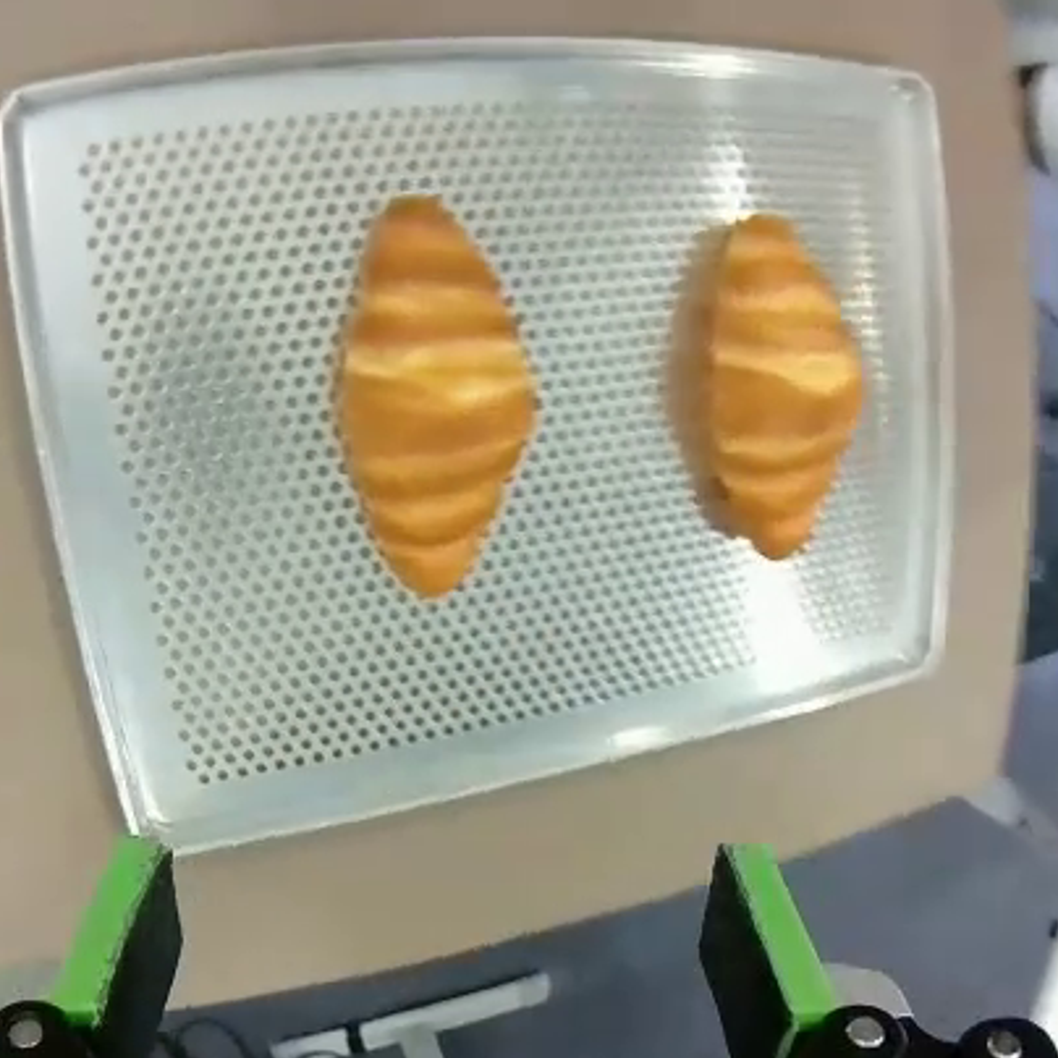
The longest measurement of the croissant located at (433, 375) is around 15 cm.
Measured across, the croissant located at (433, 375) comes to 7 cm.
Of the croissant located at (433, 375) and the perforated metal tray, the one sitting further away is the perforated metal tray.
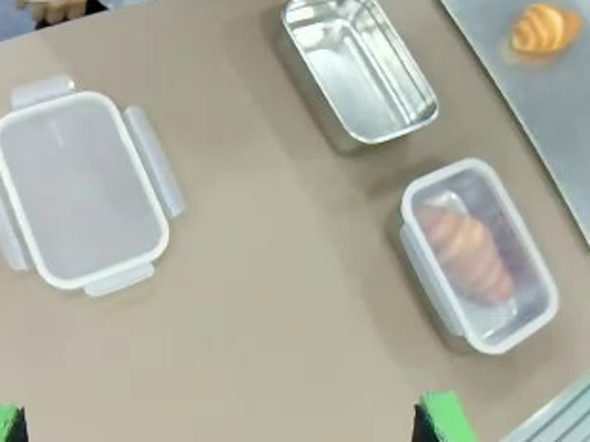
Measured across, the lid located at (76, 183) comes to 13 cm.
